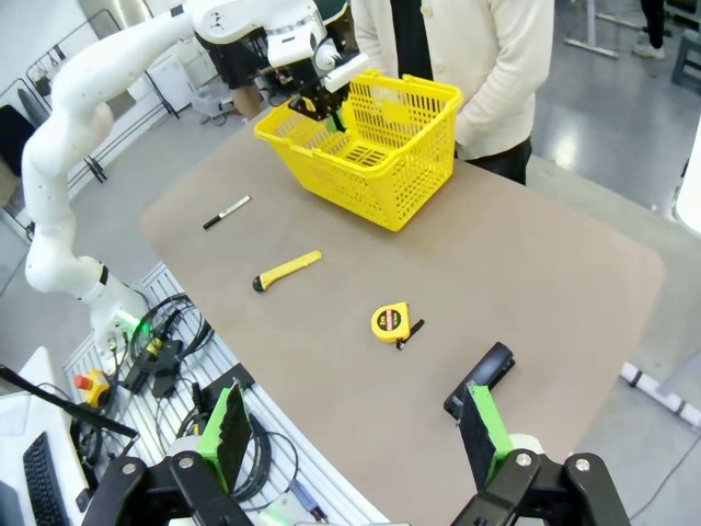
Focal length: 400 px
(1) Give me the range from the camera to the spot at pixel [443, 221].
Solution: Approximately 718 mm.
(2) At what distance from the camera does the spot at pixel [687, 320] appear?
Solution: Roughly 1229 mm from the viewpoint.
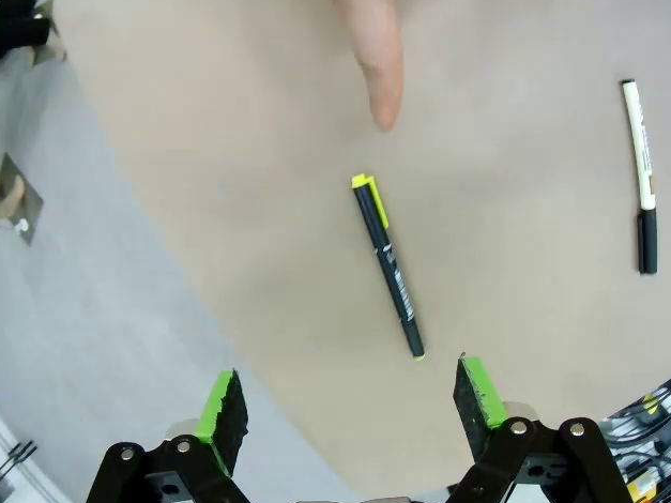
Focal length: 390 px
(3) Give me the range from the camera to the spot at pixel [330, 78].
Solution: Approximately 226 mm.
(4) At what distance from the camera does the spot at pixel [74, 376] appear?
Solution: Roughly 1647 mm from the viewpoint.
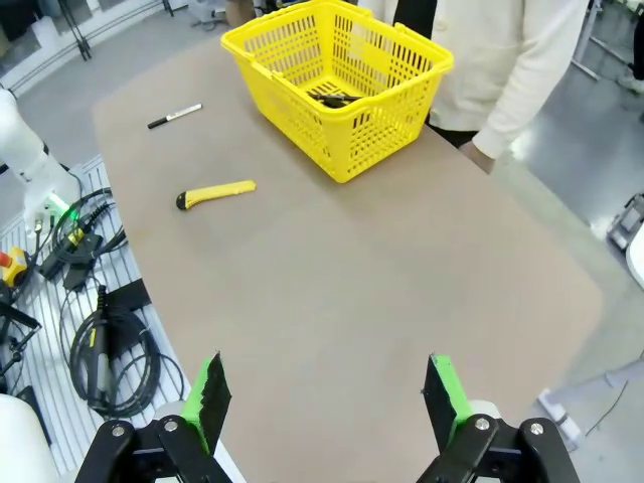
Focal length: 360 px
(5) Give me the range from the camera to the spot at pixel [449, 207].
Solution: Approximately 574 mm.
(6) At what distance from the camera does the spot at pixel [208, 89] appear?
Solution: Roughly 799 mm from the viewpoint.
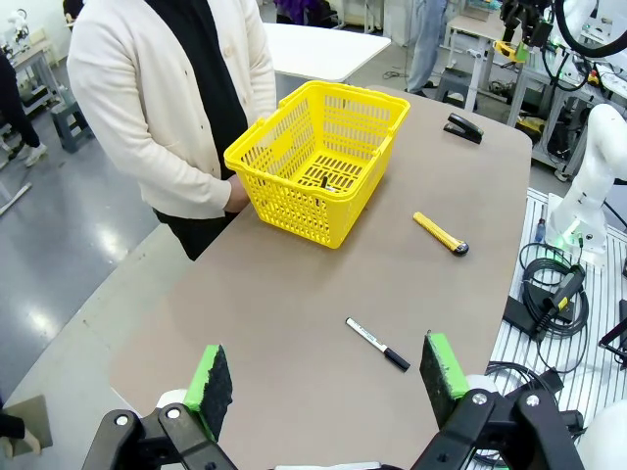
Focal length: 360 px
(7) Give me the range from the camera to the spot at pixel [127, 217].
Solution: Approximately 2088 mm.
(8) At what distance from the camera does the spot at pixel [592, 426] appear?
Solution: Roughly 526 mm from the viewpoint.
